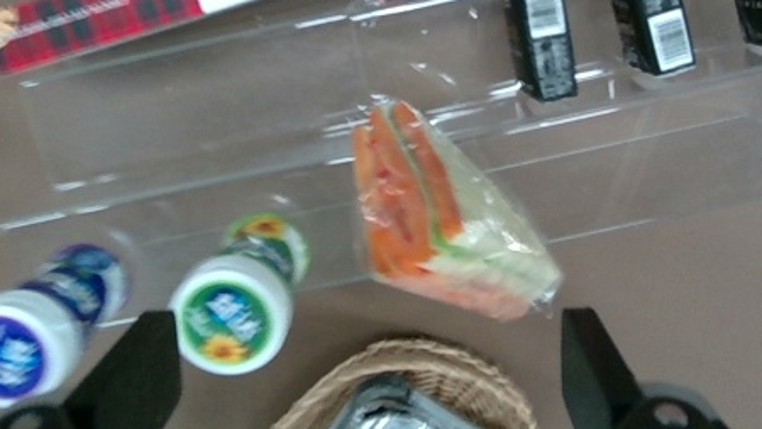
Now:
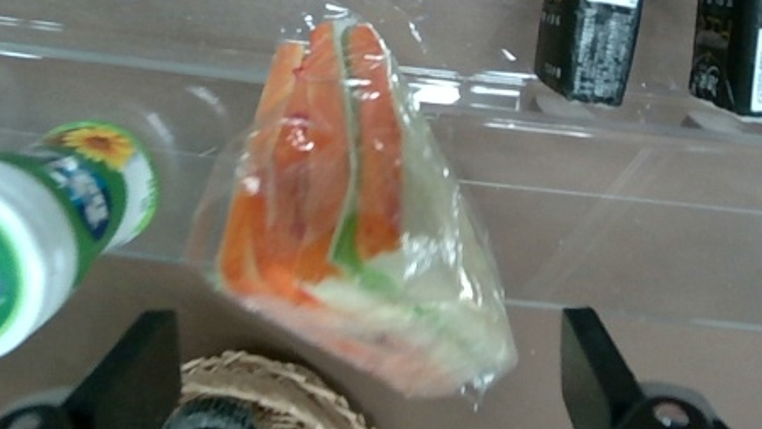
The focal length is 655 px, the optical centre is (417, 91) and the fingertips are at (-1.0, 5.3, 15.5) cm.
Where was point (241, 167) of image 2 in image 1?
[367, 215]
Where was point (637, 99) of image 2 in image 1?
[594, 78]
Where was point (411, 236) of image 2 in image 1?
[467, 223]
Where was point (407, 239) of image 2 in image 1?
[466, 225]
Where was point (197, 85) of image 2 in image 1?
[306, 172]
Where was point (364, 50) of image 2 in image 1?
[407, 121]
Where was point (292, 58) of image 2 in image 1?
[362, 137]
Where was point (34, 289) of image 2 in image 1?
[277, 317]
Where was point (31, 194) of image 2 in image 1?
[254, 266]
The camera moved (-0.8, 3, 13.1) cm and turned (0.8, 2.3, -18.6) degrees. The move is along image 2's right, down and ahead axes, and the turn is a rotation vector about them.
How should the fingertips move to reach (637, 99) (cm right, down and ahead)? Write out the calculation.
Same point in image 1: (594, 78)
Lens distortion: small
With the camera's turn undone = (594, 78) rotated by (-0.8, -2.3, 18.6) degrees = (560, 139)
Disparity in x = 560 - 637 = -77 px
Pixels from centre = 560 - 417 = 143 px
Depth = (focal length · move right - pixels from centre · move ahead) / disparity = (655 · (-0.8) - 143 · 13.1) / (-77) = (-524 - 1873.3) / (-77) = -2397.3 / (-77) = 31.1 cm
Right of the camera = (x - centre x) · depth / focal length = (637 - 417) · 31.1 / 655 = 10.4 cm
Down from the camera = (y - centre y) · depth / focal length = (99 - 91) · 31.1 / 655 = 0.4 cm
Offset = (right, down, depth) - fingertips = (10.4, 0.4, 31.1) - (-1.0, 5.3, 15.5) = (11.4, -4.9, 15.6) cm
Would the fingertips close on that exact spot? no
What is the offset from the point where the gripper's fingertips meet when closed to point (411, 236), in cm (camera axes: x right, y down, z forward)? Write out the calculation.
Same point in image 1: (467, 223)
Lens distortion: small, but there's too little parallax to triangulate reliably
Depth by eye ≈ 15.3 cm
Right of the camera = (x - centre x) · depth / focal length = (411 - 417) · 15.3 / 655 = -0.1 cm
Down from the camera = (y - centre y) · depth / focal length = (236 - 91) · 15.3 / 655 = 3.4 cm
Offset = (right, down, depth) - fingertips = (-0.1, 3.4, 15.3) - (-1.0, 5.3, 15.5) = (0.9, -1.9, -0.2) cm
Would the fingertips close on that exact spot? no
